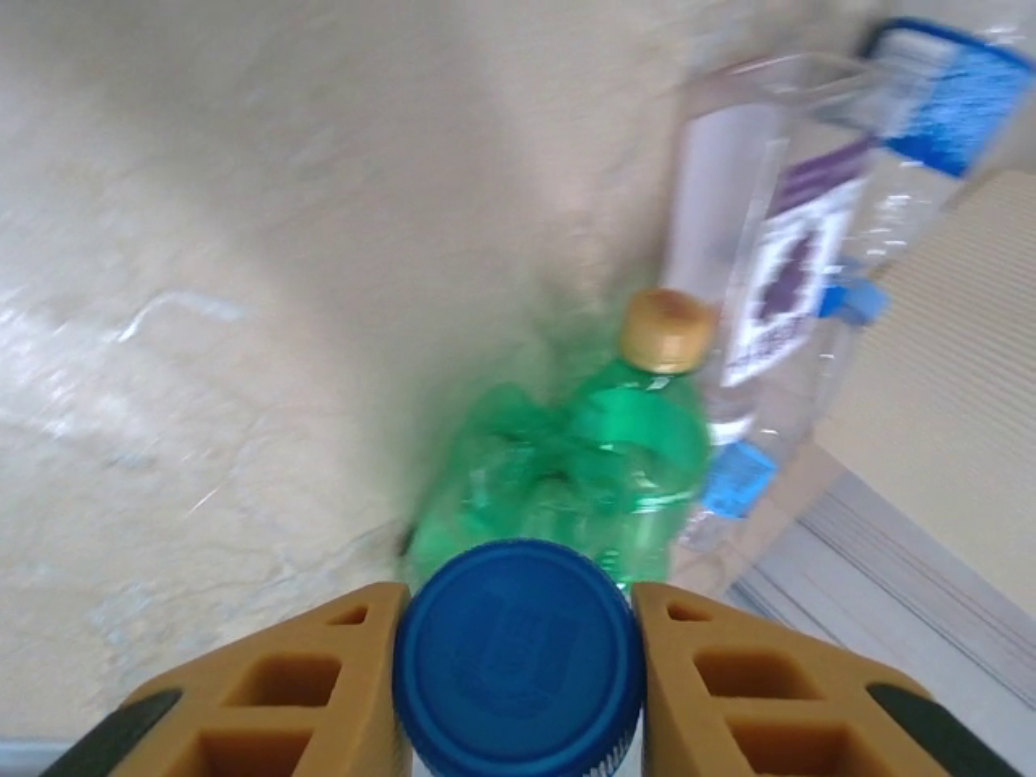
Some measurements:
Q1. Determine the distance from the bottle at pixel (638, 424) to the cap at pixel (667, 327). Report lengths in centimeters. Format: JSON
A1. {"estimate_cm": 3.9}

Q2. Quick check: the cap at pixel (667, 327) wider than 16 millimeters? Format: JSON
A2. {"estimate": true}

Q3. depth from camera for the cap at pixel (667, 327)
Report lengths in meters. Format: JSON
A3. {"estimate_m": 0.210}

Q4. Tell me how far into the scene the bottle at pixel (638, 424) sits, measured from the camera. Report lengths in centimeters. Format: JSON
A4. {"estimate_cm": 22.9}

